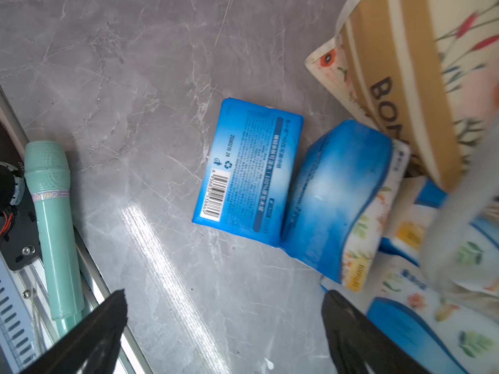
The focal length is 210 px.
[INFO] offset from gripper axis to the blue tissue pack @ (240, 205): 1.3 centimeters to the right / 2.0 centimeters down
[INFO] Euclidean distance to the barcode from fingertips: 11.2 centimeters
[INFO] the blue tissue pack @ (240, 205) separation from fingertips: 11.2 centimeters
